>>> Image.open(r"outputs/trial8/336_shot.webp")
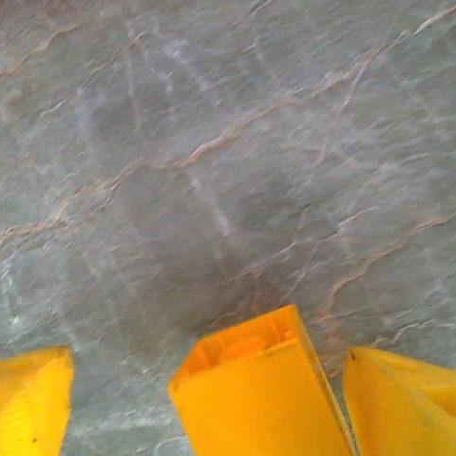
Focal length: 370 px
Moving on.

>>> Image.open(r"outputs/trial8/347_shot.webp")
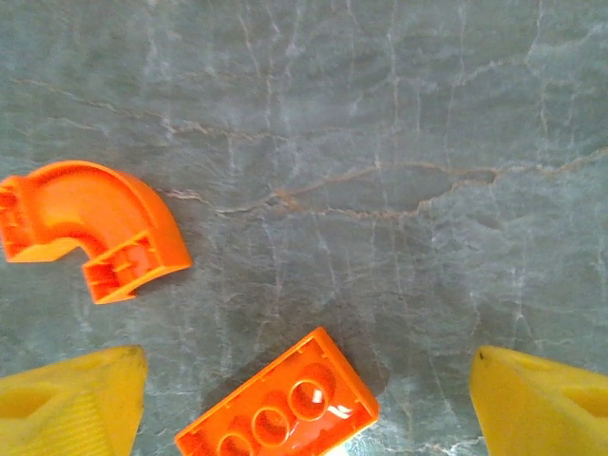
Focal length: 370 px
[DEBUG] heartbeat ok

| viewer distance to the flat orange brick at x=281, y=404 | 12cm. |
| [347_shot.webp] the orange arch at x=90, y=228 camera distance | 14cm. |
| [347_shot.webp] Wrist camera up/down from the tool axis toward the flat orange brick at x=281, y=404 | Down. |
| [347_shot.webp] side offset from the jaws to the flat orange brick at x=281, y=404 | 1cm left. |
